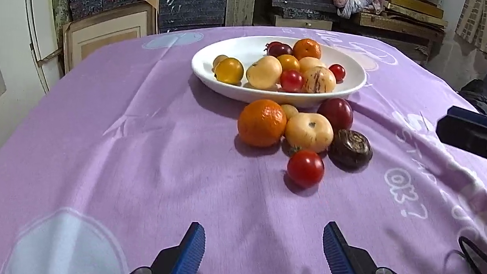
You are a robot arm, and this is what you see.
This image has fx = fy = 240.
Q: A vertical partition drawn in the image halfway between the dark red plum and the orange mandarin @ [261, 122] splits the picture in two. Which part holds the dark red plum: left or right?
A: right
Q: From the camera's view, which of left or right makes the statement 'the orange mandarin @ [261, 122] lies to the ___ of the dark red plum' true?
A: left
Q: If this photo were rotated 90 degrees counterclockwise, would the brown wrinkled fruit @ [350, 143] end up nearer the top or bottom?
A: top
Q: If this photo were rotated 180 degrees, which would then sit nearer the top edge, the red cherry tomato @ [305, 167] or the dark red plum?
A: the red cherry tomato
